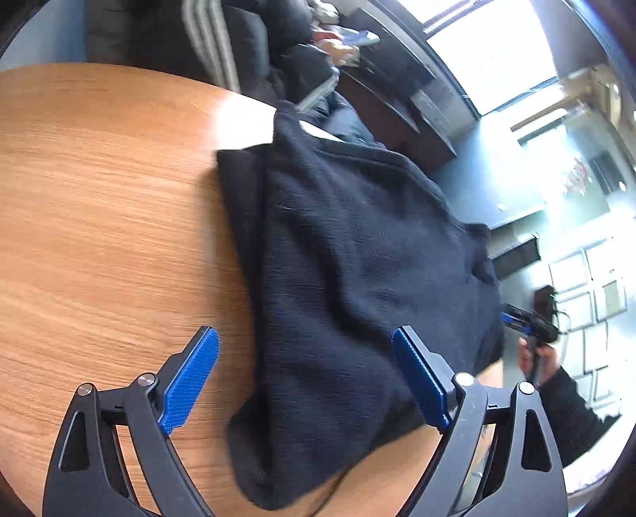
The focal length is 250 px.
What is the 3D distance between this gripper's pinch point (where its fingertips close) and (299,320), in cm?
3.4

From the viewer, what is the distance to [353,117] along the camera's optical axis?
1.931 feet

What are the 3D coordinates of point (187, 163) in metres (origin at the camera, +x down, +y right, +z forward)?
(-0.092, -0.113, 0.197)

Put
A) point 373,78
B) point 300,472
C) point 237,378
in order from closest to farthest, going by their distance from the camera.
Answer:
point 300,472
point 237,378
point 373,78

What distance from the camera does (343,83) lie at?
88.3cm

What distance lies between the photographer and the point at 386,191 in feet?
0.845

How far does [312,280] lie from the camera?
0.177 meters

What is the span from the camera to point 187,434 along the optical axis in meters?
0.129

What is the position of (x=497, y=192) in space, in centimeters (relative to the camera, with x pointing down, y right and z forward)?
(-54.3, 149.2, 144.1)

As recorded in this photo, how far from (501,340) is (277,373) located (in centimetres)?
45.9

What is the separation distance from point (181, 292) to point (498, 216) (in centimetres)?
204.8

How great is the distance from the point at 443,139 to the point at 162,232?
163.4 centimetres

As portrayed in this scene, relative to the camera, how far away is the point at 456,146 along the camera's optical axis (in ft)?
5.690

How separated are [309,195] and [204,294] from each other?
0.111 meters

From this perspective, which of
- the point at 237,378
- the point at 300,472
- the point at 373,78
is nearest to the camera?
the point at 300,472

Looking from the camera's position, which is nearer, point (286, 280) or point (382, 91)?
point (286, 280)

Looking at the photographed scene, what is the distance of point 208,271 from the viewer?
0.182 m

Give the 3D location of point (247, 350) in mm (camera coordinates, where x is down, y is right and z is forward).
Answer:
(70, -48, 181)

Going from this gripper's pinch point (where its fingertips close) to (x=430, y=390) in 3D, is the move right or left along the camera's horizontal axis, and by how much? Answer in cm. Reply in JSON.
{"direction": "right", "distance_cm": 4.4}

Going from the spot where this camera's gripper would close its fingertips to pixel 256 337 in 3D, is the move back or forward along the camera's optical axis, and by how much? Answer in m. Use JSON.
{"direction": "forward", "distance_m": 0.054}

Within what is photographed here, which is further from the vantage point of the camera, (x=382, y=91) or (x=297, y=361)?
(x=382, y=91)

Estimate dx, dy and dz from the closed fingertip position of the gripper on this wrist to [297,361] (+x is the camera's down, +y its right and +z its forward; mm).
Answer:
(31, -7, 22)

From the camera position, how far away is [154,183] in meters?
0.172

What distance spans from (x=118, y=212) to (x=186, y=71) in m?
0.260

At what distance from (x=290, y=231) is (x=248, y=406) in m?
0.137

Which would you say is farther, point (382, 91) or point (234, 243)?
point (382, 91)

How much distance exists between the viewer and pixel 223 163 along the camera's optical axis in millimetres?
196
